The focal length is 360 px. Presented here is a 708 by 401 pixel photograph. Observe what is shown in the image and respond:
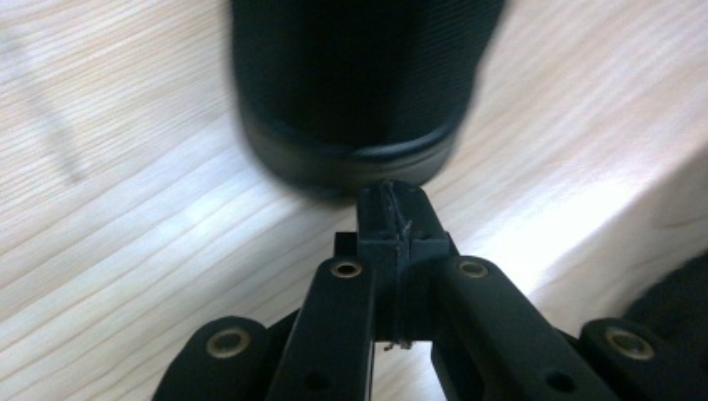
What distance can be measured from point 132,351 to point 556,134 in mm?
176

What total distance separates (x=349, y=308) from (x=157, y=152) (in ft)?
0.367

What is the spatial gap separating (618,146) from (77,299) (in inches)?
8.31

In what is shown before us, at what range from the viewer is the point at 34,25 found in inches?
5.83

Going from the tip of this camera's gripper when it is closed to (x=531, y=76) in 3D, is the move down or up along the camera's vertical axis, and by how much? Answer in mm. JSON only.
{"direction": "up", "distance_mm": 53}

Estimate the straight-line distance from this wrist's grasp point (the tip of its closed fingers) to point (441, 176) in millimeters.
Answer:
38

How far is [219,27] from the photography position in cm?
15.0

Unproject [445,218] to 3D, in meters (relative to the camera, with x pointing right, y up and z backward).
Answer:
(0.034, -0.006, -0.136)

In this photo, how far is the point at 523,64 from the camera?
0.490 ft

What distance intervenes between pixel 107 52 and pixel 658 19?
0.762ft

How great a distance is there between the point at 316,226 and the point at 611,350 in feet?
0.316

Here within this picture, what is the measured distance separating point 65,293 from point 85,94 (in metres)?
0.077

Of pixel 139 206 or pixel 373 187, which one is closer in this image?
pixel 373 187

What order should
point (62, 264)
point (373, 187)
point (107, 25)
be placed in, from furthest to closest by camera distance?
point (107, 25) → point (62, 264) → point (373, 187)

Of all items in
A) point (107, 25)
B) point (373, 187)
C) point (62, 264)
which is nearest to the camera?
point (373, 187)

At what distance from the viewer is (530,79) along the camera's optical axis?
0.486 ft

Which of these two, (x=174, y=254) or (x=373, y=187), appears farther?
(x=174, y=254)

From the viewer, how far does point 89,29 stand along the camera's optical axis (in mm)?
148

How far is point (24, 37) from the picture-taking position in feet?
0.482

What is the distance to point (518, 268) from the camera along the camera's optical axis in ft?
0.434

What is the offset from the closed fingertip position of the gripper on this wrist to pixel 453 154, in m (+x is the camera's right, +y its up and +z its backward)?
(0.029, 0.020, -0.029)

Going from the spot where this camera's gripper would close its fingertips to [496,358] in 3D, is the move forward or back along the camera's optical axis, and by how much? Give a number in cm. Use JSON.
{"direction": "back", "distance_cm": 5.9}

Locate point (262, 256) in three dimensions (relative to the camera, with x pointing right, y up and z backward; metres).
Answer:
(-0.033, -0.020, -0.131)

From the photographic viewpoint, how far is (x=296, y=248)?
0.433ft

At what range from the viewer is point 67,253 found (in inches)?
5.11

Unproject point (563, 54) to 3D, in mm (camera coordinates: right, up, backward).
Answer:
(88, 61, -151)
